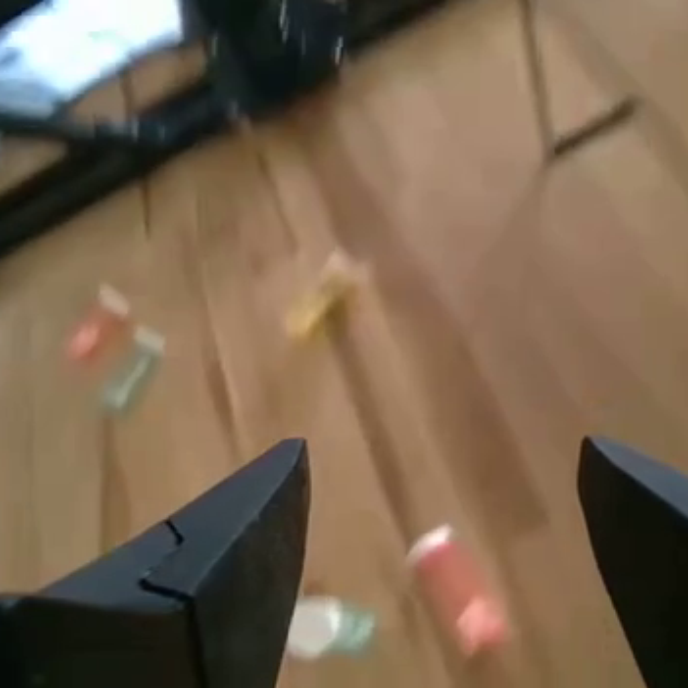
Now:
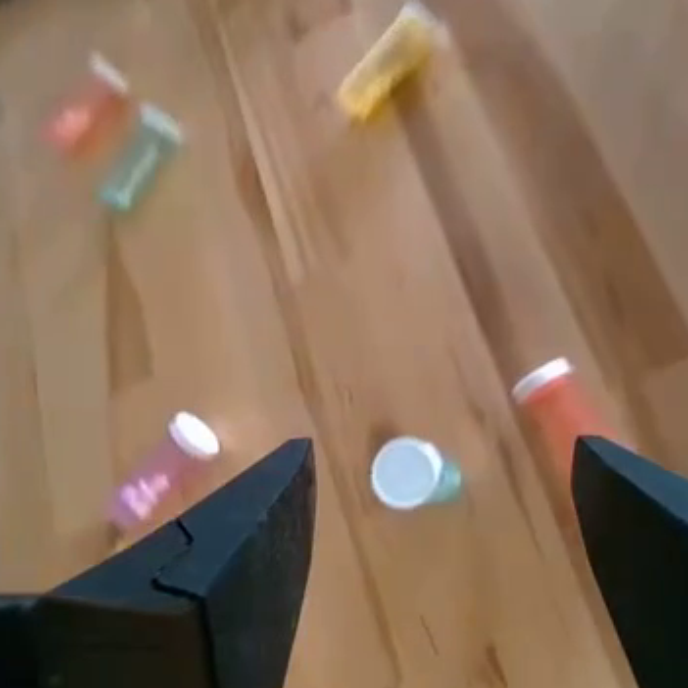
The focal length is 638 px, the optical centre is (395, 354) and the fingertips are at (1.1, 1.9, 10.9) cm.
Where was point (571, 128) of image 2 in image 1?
[456, 344]
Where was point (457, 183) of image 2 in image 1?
[372, 387]
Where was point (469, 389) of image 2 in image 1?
[377, 553]
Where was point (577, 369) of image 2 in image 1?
[458, 533]
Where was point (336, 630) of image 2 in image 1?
out of view
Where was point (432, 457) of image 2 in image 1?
[343, 612]
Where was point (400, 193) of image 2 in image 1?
[328, 395]
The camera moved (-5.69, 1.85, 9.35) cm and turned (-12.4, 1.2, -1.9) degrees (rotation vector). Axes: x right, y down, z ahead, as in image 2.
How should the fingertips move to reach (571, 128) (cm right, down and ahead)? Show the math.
In image 1: (456, 344)
Lens distortion: small
With the camera's turn undone = (456, 344) rotated by (12.4, -1.2, 1.9) degrees = (447, 205)
Parallax in x = 447 − 571 = -124 px
Pixels from centre = 447 − 395 = 52 px
Depth = (focal length × move right − pixels from centre × move ahead) ÷ parallax = (638 × (-5.69) − 52 × 9.35) ÷ (-124) = (-3630.22 − 486.2) ÷ (-124) = -4116.42 ÷ (-124) = 33.2 cm
Right of the camera = (x − centre x) × depth ÷ focal length = (571 − 395) × 33.2 ÷ 638 = 9.2 cm
Down from the camera = (y − centre y) × depth ÷ focal length = (128 − 354) × 33.2 ÷ 638 = -11.8 cm
From the fingertips = (right, down, depth) − fingertips = (9.2, -11.8, 33.2) − (1.1, 1.9, 10.9) = (8.1, -13.7, 22.3) cm
Would the fingertips close on that exact spot? no
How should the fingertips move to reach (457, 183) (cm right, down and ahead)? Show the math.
In image 1: (372, 387)
Lens distortion: small
With the camera's turn undone = (372, 387) rotated by (12.4, -1.2, 1.9) degrees = (359, 247)
Parallax in x = 359 − 457 = -98 px
Pixels from centre = 359 − 395 = -36 px
Depth = (focal length × move right − pixels from centre × move ahead) ÷ parallax = (638 × (-5.69) − (-36) × 9.35) ÷ (-98) = (-3630.22 − (-336.6)) ÷ (-98) = -3293.62 ÷ (-98) = 33.6 cm
Right of the camera = (x − centre x) × depth ÷ focal length = (457 − 395) × 33.6 ÷ 638 = 3.3 cm
Down from the camera = (y − centre y) × depth ÷ focal length = (183 − 354) × 33.6 ÷ 638 = -9.0 cm
From the fingertips = (right, down, depth) − fingertips = (3.3, -9.0, 33.6) − (1.1, 1.9, 10.9) = (2.2, -10.9, 22.7) cm
Would the fingertips close on that exact spot? no
